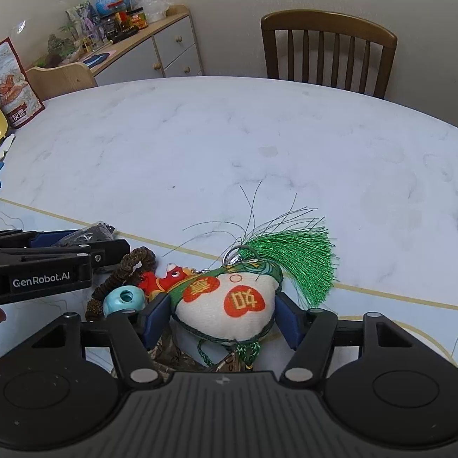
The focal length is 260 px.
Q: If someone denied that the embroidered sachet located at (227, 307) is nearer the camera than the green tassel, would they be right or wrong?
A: Wrong
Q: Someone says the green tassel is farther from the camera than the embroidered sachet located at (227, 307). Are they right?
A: Yes
